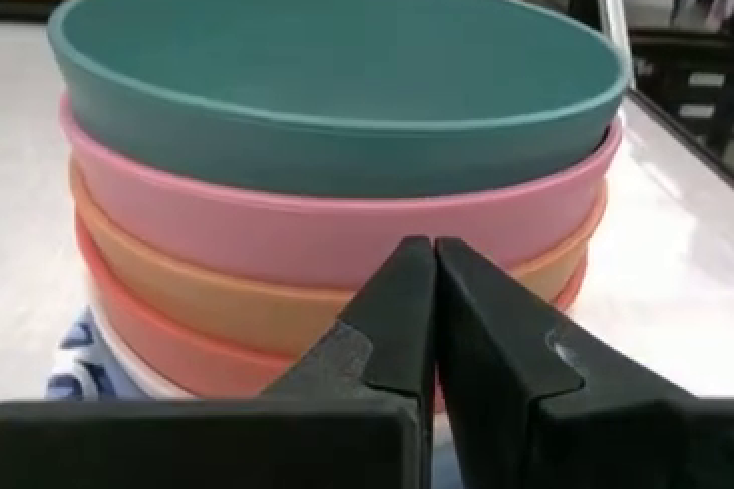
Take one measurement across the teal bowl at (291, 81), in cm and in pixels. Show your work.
True span ~ 11.7 cm
Opposite edges: (60, 68), (619, 99)
Span in the image = sqrt((619 - 60)**2 + (99 - 68)**2) = 560 px
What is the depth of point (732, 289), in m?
0.378
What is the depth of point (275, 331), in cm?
13.0
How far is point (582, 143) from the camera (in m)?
0.138
